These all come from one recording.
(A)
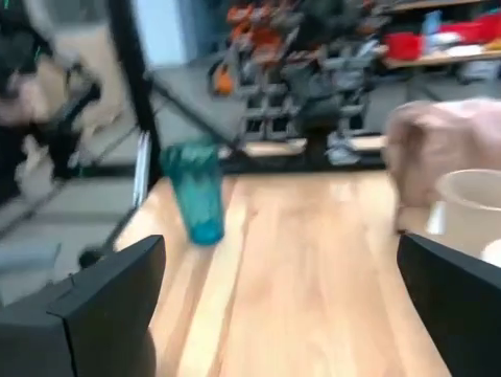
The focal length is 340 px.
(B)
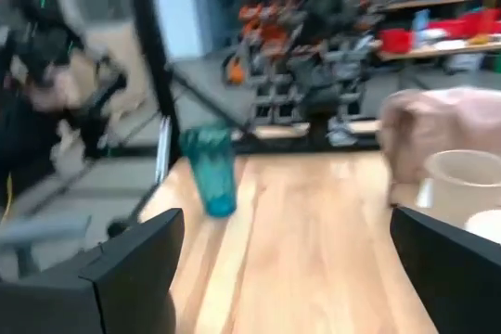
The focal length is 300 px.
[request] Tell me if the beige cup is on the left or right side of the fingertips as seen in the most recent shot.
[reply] right
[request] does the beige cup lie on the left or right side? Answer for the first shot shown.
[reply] right
